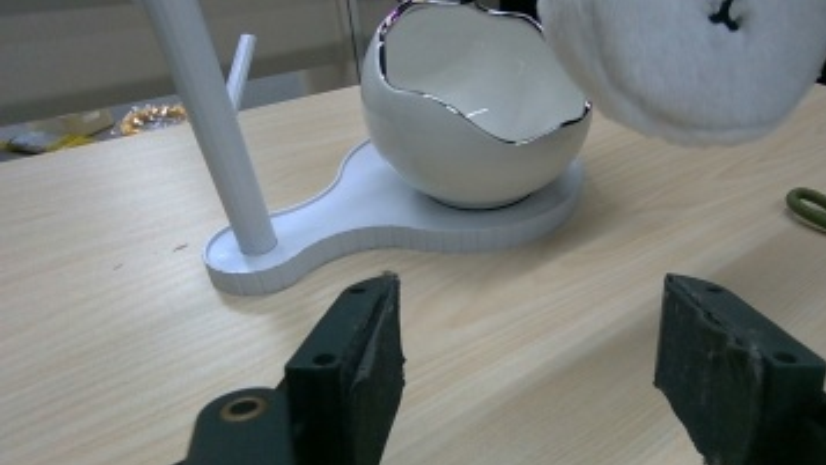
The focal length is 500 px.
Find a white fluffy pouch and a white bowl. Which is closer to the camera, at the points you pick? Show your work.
White fluffy pouch: at (697, 68), depth ≈ 18.2 cm
White bowl: at (484, 135), depth ≈ 24.4 cm
Comparison: 18.2 < 24.4
Answer: white fluffy pouch
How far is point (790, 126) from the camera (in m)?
0.442
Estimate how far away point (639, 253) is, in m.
0.292
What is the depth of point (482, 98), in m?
0.324
